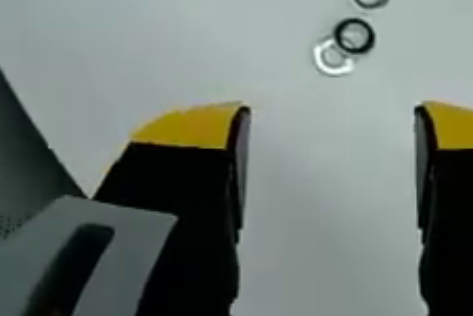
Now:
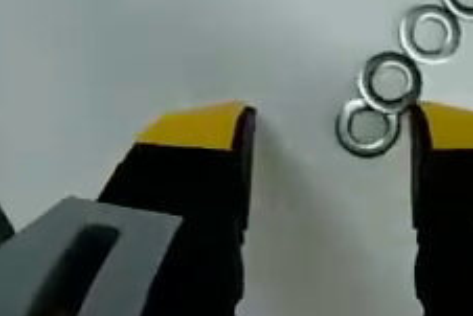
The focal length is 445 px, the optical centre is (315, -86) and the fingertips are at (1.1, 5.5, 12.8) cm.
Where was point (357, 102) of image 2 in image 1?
[327, 45]
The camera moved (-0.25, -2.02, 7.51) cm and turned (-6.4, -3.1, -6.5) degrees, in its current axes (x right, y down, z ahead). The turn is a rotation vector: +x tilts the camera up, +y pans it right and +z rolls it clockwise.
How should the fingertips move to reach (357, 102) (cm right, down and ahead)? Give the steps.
Match in image 1: (327, 45)
Lens distortion: too large to triangulate
Depth ~ 12.5 cm
Right of the camera ~ 1.3 cm
Down from the camera ~ 5.7 cm
Offset = (right, down, depth) - fingertips = (1.3, 5.7, 12.5) - (1.1, 5.5, 12.8) = (0.2, 0.2, -0.3) cm
If I closed now, would that point be between the fingertips? yes
